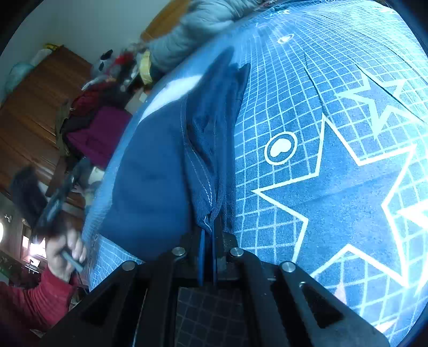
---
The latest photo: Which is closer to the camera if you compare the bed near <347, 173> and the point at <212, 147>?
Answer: the bed near <347, 173>
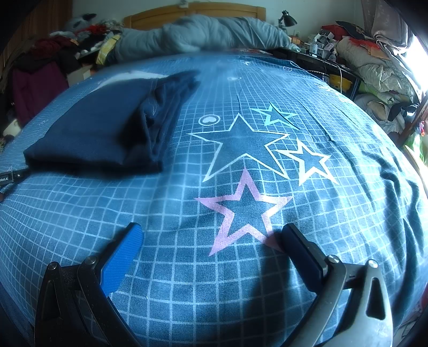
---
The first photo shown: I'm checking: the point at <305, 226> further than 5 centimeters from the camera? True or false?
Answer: true
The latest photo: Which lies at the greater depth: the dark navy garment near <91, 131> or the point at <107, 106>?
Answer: the point at <107, 106>
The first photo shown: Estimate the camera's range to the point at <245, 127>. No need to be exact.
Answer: 16 centimeters
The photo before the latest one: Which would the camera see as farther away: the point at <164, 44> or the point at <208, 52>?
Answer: the point at <164, 44>
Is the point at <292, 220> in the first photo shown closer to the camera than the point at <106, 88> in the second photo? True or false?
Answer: true
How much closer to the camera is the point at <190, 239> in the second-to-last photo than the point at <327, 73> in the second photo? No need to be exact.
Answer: 89 centimeters
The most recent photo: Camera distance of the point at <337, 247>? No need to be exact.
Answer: 10 centimeters
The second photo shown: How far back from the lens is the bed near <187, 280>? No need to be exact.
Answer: 9 centimeters
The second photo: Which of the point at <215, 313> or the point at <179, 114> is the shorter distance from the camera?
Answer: the point at <215, 313>
